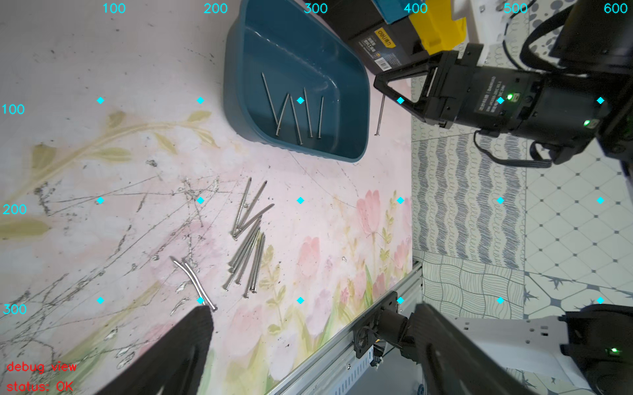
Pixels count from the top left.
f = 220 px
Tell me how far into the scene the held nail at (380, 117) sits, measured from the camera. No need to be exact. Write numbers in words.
Fifty-three centimetres
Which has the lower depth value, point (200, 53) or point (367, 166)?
Point (200, 53)
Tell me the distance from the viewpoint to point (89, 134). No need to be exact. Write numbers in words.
Nineteen centimetres
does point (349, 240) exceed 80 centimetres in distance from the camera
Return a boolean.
False
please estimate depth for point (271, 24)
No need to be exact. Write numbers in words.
Twenty-nine centimetres
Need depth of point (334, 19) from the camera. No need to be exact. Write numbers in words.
Thirty-eight centimetres
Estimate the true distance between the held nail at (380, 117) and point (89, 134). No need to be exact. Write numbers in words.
Fifty-one centimetres
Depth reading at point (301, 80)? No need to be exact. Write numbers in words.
Thirty-six centimetres
